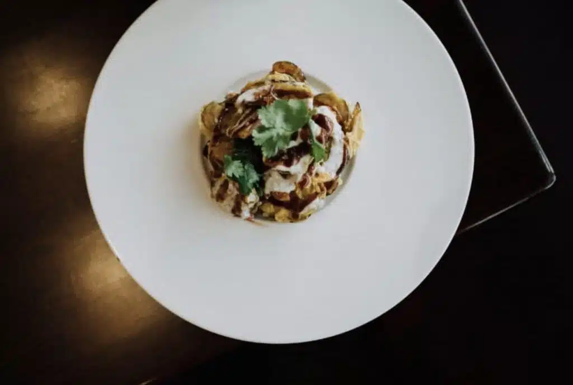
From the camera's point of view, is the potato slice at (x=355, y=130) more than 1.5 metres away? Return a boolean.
False
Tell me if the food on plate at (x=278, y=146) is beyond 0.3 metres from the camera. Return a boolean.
True
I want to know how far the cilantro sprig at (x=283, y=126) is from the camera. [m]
0.611 metres.
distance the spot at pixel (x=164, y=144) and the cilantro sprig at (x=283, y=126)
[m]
0.107 metres.
